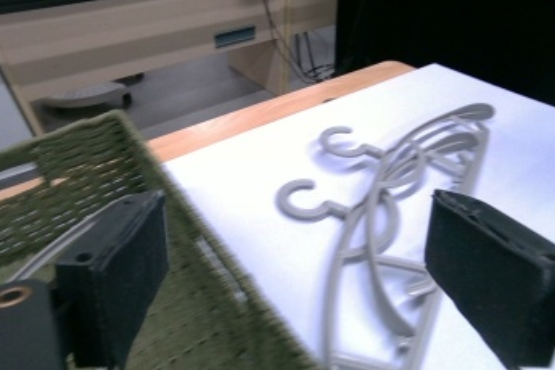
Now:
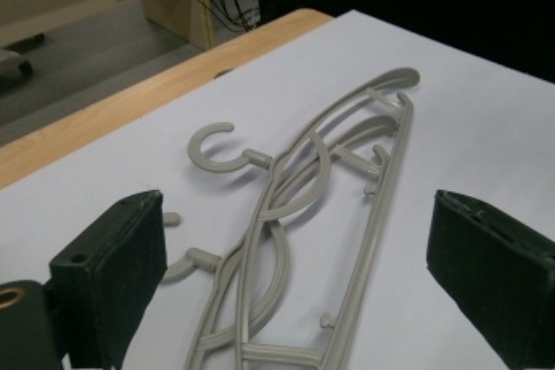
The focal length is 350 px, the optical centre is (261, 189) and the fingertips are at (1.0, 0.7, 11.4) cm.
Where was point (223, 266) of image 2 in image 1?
[351, 214]
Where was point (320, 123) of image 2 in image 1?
[417, 134]
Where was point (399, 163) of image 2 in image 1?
[479, 167]
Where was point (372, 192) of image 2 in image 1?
[458, 182]
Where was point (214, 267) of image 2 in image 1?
[344, 214]
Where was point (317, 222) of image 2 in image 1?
[417, 198]
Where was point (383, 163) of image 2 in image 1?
[466, 165]
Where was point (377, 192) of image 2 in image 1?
[462, 183]
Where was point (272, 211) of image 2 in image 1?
[386, 182]
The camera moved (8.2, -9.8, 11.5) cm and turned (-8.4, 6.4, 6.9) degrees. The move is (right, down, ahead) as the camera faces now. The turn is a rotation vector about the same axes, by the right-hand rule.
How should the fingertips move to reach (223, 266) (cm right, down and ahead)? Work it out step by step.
In image 1: (351, 214)
Lens distortion: small
With the camera's turn undone = (351, 214) rotated by (8.4, -6.4, -6.9) degrees = (310, 154)
Disparity in y = 154 - 266 = -112 px
Pixels from centre = 154 - 189 = -35 px
Depth = (focal length · move down - pixels from centre · move ahead) / disparity = (350 · (-9.8) - (-35) · 11.5) / (-112) = (-3430 - (-402.5)) / (-112) = -3027.5 / (-112) = 27.0 cm
Right of the camera = (x - centre x) · depth / focal length = (223 - 261) · 27.0 / 350 = -2.9 cm
Down from the camera = (y - centre y) · depth / focal length = (266 - 189) · 27.0 / 350 = 5.9 cm
From the fingertips = (right, down, depth) - fingertips = (-2.9, 5.9, 27.0) - (1.0, 0.7, 11.4) = (-3.9, 5.2, 15.6) cm
If I closed now, would that point be between the fingertips? no
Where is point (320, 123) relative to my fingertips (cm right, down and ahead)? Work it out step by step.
In image 1: (417, 134)
Lens distortion: small
With the camera's turn undone = (417, 134) rotated by (8.4, -6.4, -6.9) degrees = (366, 67)
Disparity in y = 67 - 123 = -56 px
Pixels from centre = 67 - 189 = -122 px
Depth = (focal length · move down - pixels from centre · move ahead) / disparity = (350 · (-9.8) - (-122) · 11.5) / (-56) = (-3430 - (-1403)) / (-56) = -2027 / (-56) = 36.2 cm
Right of the camera = (x - centre x) · depth / focal length = (320 - 261) · 36.2 / 350 = 6.1 cm
Down from the camera = (y - centre y) · depth / focal length = (123 - 189) · 36.2 / 350 = -6.8 cm
From the fingertips = (right, down, depth) - fingertips = (6.1, -6.8, 36.2) - (1.0, 0.7, 11.4) = (5.1, -7.5, 24.8) cm
If I closed now, would that point be between the fingertips? no
